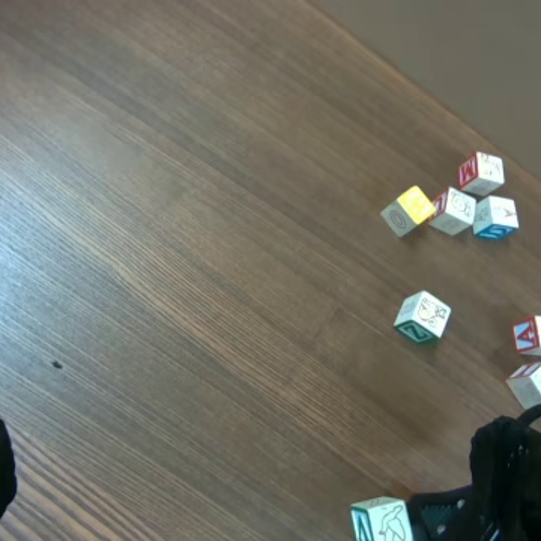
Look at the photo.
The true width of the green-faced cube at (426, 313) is 3.9cm.
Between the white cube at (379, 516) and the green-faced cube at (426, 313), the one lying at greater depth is the green-faced cube.
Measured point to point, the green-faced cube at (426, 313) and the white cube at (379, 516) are 16.2cm apart.
